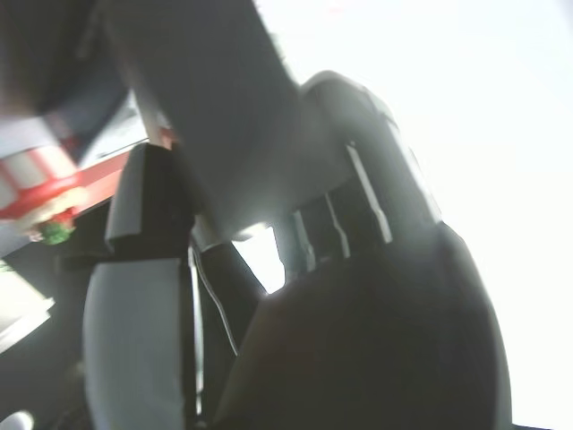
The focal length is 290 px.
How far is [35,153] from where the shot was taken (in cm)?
20.8

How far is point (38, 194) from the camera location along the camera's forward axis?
8.34 inches

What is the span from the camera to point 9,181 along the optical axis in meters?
0.201
